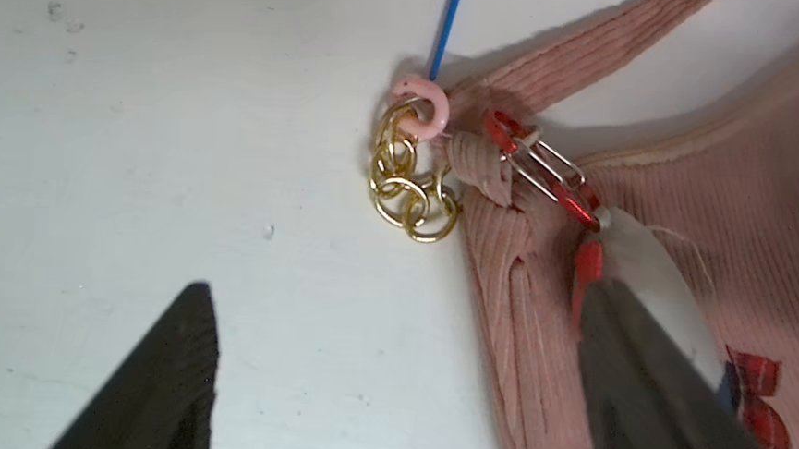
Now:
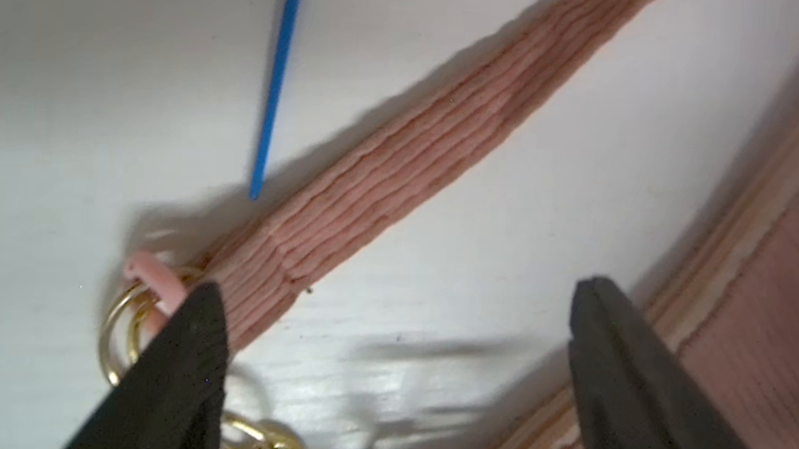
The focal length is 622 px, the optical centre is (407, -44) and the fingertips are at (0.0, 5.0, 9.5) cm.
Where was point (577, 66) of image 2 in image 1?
[673, 27]
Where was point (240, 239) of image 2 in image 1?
[466, 86]
